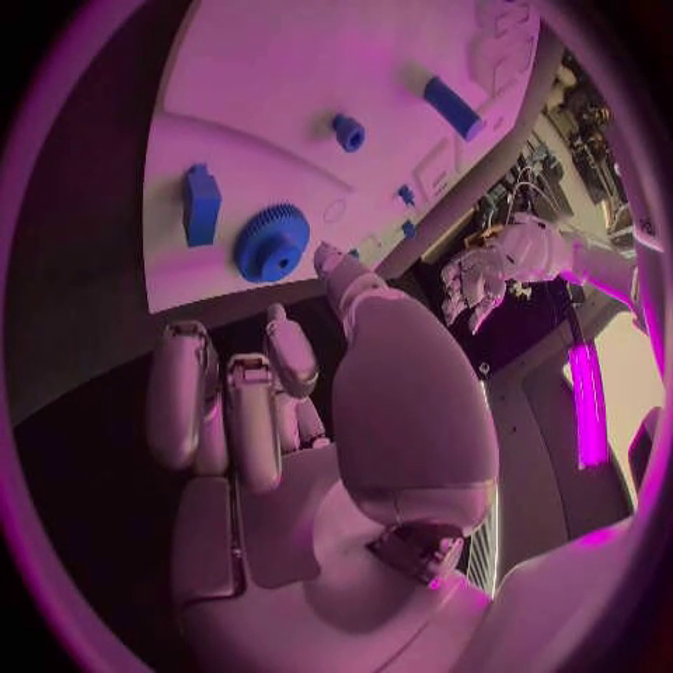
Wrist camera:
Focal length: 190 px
Give me the depth of the point at (x=230, y=232). Tell me briefly. Answer: 10.4cm from the camera.
distance from camera to the blue block at pixel (x=201, y=204)? Tell me briefly. Answer: Depth: 5.6cm.
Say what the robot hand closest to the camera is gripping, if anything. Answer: Nothing; it isn't gripping anything
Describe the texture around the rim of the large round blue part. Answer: Its rim is lined with many small, evenly spaced teeth.
For the log: distance between the blue block at pixel (x=201, y=204) and the point at (x=260, y=272)? Tell me briefly. Answer: Close to 7.3cm.
I'd like the distance from the camera to the point at (x=260, y=272). Tell me briefly. Answer: Somewhere near 12.9cm.
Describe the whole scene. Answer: A robot hand with jointed fingers reaches toward a pale board or tray holding several blue parts, including a toothed wheel and block-like pieces. Another robotic hand is visible on the right, with cluttered equipment behind it. The view is round with dark edges, and everything has a pink-purple tint.
